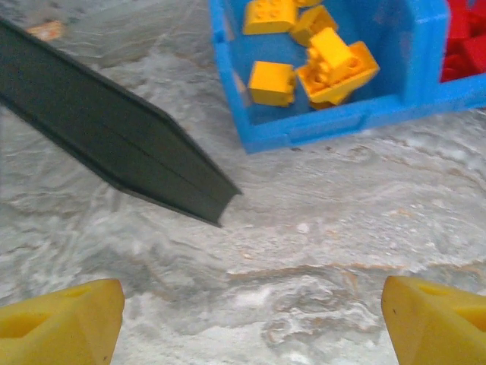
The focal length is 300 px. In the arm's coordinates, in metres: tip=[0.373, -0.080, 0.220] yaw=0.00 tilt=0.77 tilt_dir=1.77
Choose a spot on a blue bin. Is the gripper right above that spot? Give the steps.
Blue bin: pixel (404, 32)
Where the gripper would land: (290, 282)
Offset right in the picture ≈ 0.098 m
Offset up in the picture ≈ 0.180 m
Picture right, in the arm's axes = (cos(yaw), sin(yaw)) = (cos(0.00), sin(0.00)) = (1.000, 0.000)
Picture up, in the arm's axes = (-sin(yaw), cos(yaw)) = (0.000, 1.000)
Move = offset right * picture right + offset up * picture up = 0.098 * (1.000, 0.000) + 0.180 * (0.000, 1.000) = (0.098, 0.180) m
Target = tip + move = (0.373, -0.080) + (0.098, 0.180) = (0.471, 0.100) m
Distance to move = sqrt(0.098^2 + 0.180^2) = 0.205 m
Lined up (within 0.02 m)? 0.205 >= 0.02, so no
